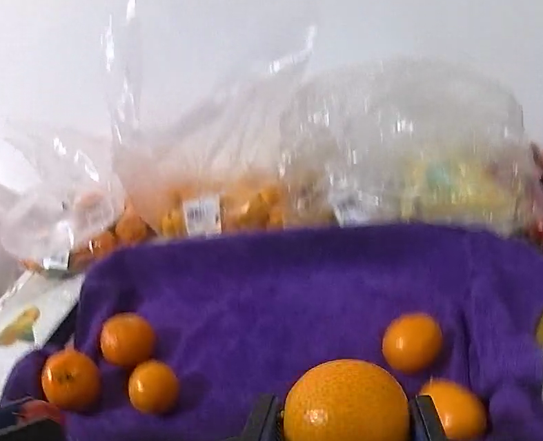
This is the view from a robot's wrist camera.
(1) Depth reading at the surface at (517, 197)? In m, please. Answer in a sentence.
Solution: Looking through the camera, the surface at (517, 197) is about 0.261 m away.
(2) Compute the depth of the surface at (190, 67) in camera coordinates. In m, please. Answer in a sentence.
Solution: The depth of the surface at (190, 67) is 0.316 m.
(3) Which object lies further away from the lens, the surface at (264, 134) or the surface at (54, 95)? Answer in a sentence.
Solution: Between the surface at (54, 95) and the surface at (264, 134), the one that lies farther from the camera is the surface at (54, 95).
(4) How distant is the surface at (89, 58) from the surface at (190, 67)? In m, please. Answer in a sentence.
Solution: The distance separating the surface at (190, 67) and the surface at (89, 58) is roughly 0.302 m.
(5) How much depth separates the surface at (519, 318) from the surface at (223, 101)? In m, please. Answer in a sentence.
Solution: Along the optical axis, the surface at (223, 101) is offset behind the surface at (519, 318) by 0.077 m.
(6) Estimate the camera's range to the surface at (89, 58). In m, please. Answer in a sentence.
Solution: The estimated depth of the surface at (89, 58) from the camera is 0.524 m.
